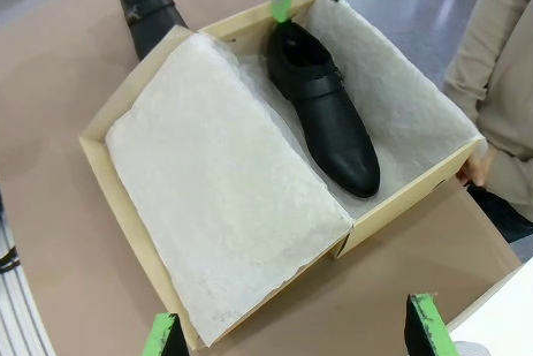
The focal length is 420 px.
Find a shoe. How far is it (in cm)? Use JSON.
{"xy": [302, 68], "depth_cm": 52.1}
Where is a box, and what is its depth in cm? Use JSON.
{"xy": [245, 31], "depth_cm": 55.5}
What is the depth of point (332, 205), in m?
0.41
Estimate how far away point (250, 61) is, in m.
0.61
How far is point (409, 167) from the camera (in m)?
0.58
